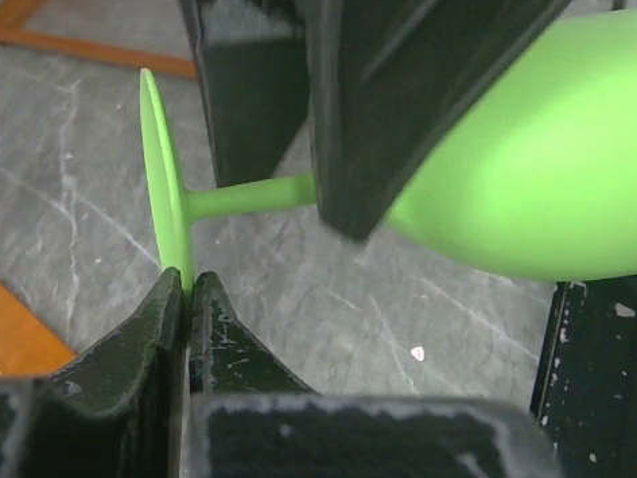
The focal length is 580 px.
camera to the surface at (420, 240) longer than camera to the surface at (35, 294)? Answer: No.
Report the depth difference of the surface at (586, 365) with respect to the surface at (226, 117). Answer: 223mm.
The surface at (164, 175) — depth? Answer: 151mm.
